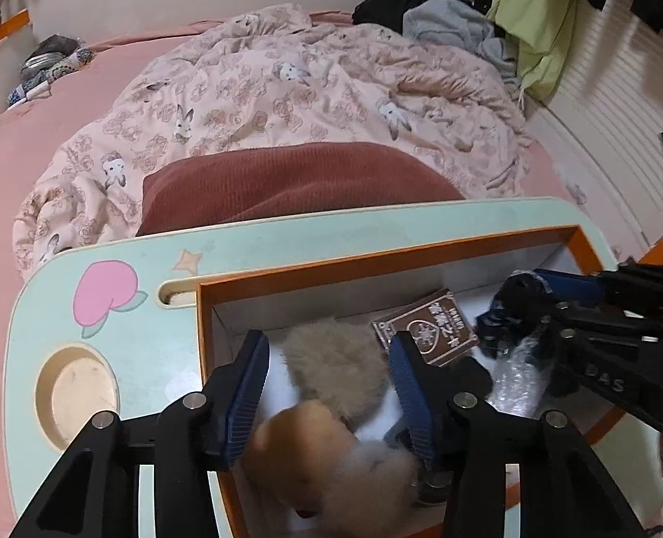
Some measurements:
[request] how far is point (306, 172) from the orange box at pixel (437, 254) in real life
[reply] about 15.2 centimetres
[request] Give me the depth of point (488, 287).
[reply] about 21.9 centimetres
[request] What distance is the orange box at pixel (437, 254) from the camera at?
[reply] about 16.5 centimetres
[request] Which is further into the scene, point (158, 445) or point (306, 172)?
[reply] point (306, 172)
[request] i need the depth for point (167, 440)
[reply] about 5.7 centimetres
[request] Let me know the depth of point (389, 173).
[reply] about 28.2 centimetres
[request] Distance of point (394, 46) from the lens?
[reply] about 80.0 centimetres
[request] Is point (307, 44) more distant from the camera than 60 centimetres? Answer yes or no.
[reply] yes
